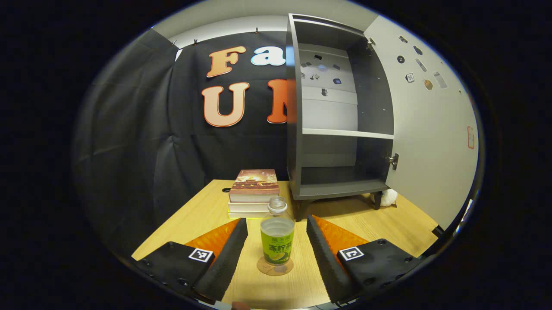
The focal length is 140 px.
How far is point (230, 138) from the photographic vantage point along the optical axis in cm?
81.2

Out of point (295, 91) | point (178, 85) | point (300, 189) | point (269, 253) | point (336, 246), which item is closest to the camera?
point (336, 246)

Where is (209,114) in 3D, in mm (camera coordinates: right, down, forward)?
(-424, -315, 784)

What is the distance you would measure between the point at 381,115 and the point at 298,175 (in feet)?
1.511

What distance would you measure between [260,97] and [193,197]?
729mm

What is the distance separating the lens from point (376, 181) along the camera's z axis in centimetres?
42.0

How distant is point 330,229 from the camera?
0.342 ft

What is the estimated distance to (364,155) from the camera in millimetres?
561

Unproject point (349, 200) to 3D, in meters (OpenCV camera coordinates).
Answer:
(0.329, 0.220, 0.524)

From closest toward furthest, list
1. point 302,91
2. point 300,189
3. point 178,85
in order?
point 300,189 → point 302,91 → point 178,85

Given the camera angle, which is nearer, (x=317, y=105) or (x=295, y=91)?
(x=295, y=91)

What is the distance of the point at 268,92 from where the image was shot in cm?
73.7

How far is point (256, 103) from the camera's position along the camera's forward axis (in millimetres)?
755

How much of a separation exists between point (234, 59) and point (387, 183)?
45.39 inches

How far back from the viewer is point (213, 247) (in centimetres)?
7.7

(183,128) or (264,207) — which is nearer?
(264,207)

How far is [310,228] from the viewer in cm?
12.1

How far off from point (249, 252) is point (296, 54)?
0.649 metres

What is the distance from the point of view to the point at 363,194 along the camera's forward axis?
0.555m

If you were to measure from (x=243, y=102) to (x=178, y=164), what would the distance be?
2.096 feet

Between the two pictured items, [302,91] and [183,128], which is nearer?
[302,91]

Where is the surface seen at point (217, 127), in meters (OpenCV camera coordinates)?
(-0.361, -0.210, 0.799)

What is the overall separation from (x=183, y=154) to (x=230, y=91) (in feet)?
1.904
